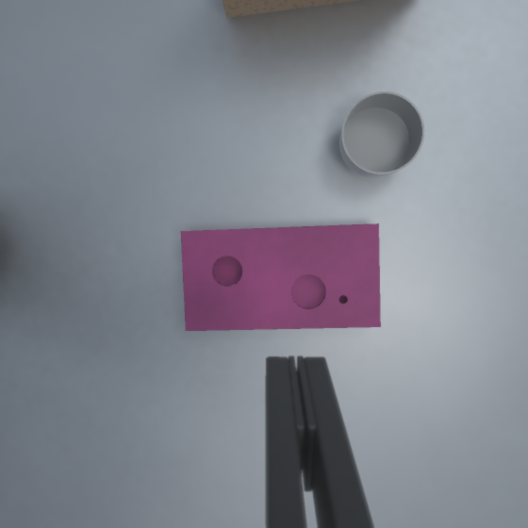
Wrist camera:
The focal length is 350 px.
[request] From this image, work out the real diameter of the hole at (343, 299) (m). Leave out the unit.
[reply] 0.005
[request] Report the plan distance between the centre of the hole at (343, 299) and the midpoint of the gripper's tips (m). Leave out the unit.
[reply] 0.035
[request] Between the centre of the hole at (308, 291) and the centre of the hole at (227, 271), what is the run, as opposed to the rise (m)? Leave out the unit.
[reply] 0.053
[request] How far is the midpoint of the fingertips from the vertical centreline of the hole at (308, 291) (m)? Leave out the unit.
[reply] 0.018
